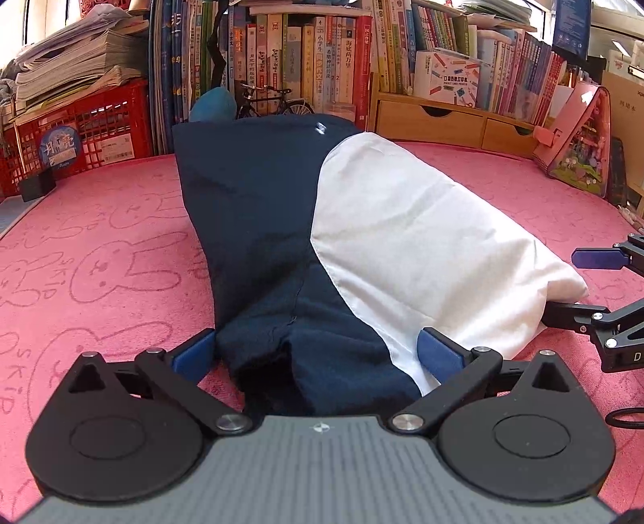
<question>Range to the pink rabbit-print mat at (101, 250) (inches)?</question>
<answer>~8.2 inches</answer>
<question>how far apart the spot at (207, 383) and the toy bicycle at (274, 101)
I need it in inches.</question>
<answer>~17.6 inches</answer>
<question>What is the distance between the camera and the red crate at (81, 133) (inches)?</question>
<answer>~13.2 inches</answer>
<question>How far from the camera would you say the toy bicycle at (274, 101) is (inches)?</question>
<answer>~17.3 inches</answer>
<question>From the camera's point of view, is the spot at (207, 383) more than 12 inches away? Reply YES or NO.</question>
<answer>NO</answer>
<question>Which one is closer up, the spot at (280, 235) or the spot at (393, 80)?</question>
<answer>The spot at (280, 235)</answer>
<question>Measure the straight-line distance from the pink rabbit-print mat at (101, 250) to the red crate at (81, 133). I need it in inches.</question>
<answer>~12.0 inches</answer>
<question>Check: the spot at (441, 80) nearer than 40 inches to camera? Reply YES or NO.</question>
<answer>YES</answer>
